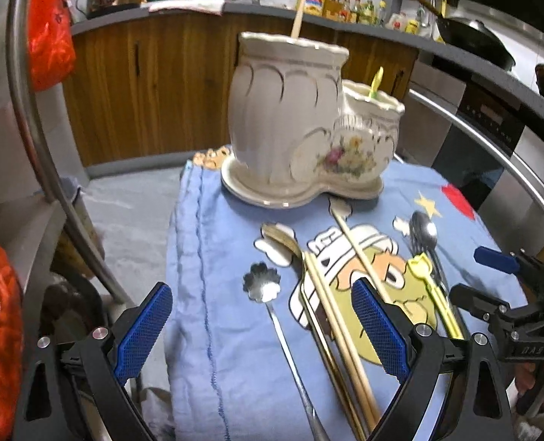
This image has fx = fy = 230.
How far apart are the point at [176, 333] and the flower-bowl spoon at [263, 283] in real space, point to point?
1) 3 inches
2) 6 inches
1
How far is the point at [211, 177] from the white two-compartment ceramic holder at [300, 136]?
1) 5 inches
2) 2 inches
1
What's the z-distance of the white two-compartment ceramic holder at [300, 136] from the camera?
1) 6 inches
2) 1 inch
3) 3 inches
1
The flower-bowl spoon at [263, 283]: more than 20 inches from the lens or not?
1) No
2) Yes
1
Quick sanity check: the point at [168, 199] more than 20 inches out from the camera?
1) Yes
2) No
1
